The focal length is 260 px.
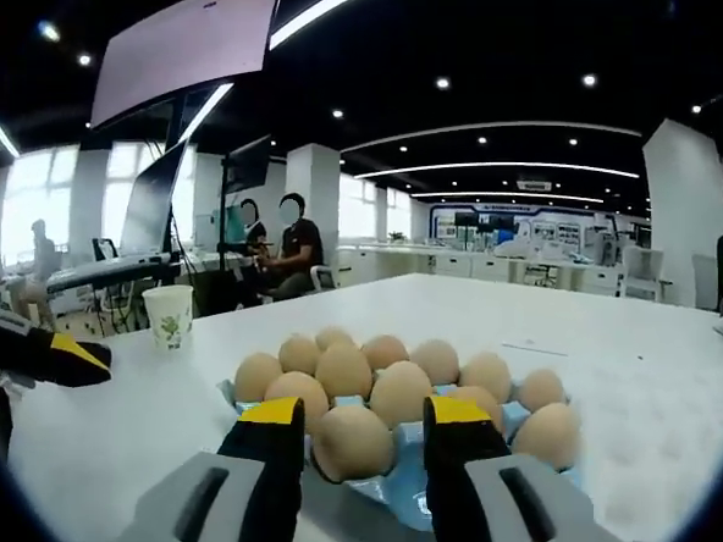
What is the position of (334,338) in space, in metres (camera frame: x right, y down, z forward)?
(-0.025, 0.062, 0.230)

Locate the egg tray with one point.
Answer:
[398,496]

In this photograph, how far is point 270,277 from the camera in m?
1.93

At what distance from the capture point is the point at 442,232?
589.6cm

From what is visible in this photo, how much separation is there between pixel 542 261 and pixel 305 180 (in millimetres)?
3709

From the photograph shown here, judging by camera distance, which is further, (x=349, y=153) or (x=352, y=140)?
(x=349, y=153)

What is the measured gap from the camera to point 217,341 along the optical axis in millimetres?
320

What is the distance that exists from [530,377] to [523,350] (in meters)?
0.18

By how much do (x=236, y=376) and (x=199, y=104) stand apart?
3.90m

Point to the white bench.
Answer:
(603,344)

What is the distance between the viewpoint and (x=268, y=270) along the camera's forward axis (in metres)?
1.92

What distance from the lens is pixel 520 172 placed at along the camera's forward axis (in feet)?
15.66

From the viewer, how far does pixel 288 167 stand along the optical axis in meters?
4.34

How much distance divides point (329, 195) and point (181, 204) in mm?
2653

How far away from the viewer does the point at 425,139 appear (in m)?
4.23

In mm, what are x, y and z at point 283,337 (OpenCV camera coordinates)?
(-113, 96, 353)

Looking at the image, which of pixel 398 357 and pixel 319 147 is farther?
pixel 319 147

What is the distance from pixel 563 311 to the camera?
17.95 inches

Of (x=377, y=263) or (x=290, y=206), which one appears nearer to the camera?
(x=290, y=206)
